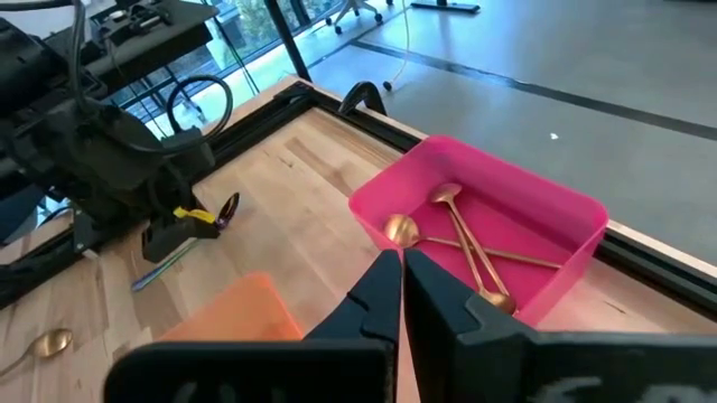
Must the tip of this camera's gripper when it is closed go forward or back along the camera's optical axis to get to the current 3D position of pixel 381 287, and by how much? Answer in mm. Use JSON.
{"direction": "back", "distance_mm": 32}

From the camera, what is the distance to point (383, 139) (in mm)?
505

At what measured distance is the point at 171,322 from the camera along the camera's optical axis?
0.397m

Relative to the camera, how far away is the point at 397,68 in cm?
254.4

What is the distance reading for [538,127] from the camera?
67.06 inches

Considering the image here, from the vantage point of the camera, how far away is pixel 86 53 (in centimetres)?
77.8

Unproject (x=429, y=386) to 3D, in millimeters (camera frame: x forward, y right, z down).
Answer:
(74, 13, 38)

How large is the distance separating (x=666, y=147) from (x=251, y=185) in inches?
63.26

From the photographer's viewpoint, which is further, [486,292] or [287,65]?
[287,65]

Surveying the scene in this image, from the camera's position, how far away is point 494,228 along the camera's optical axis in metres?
0.348

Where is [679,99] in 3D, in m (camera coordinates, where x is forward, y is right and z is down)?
(1.553, 1.354, -0.441)

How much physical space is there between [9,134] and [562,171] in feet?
5.289

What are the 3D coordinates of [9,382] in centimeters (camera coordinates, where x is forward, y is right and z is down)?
(40.7, -39.9, 20.3)

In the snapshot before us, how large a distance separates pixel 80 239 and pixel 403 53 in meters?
2.547

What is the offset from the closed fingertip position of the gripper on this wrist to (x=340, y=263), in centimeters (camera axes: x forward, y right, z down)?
(27.4, -3.7, 4.7)

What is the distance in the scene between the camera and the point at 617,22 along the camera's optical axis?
6.943 ft

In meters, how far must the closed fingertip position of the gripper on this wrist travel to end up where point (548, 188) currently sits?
0.229

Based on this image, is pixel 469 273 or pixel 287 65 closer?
pixel 469 273

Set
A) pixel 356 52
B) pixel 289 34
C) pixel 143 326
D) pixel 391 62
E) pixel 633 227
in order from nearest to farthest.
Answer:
1. pixel 143 326
2. pixel 633 227
3. pixel 289 34
4. pixel 391 62
5. pixel 356 52

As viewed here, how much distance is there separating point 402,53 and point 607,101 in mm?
1459

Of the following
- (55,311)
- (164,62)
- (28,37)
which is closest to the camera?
(28,37)

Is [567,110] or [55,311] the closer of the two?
[55,311]

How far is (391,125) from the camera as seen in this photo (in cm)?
50.0

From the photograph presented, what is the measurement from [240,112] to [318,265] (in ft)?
1.413

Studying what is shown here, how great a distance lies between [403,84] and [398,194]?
2.134 meters

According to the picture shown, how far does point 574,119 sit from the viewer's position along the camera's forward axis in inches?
65.58

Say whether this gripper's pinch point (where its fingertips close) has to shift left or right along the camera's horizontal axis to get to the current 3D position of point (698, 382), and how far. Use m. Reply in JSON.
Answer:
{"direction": "right", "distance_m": 0.022}
